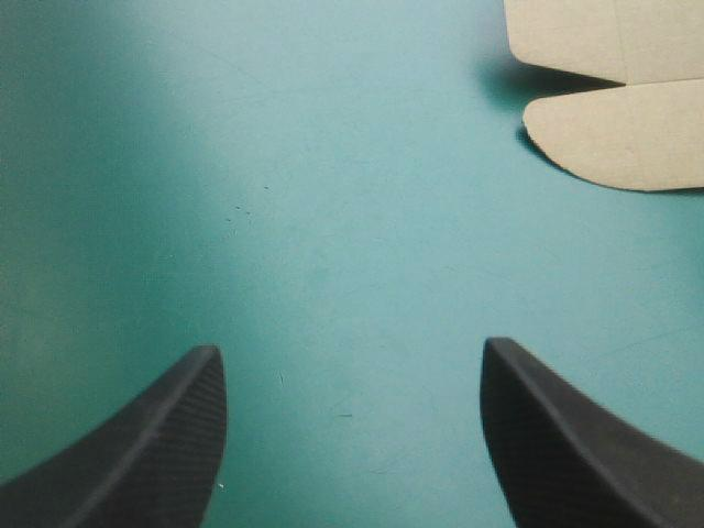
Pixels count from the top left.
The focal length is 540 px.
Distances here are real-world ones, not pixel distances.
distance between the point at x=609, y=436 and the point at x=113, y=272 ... 40.1 centimeters
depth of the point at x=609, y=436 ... 7.8 centimeters
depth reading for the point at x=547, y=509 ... 8.6 centimeters
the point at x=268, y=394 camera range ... 37.1 centimeters
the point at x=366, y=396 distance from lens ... 36.9 centimeters
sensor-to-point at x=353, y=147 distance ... 46.6 centimeters
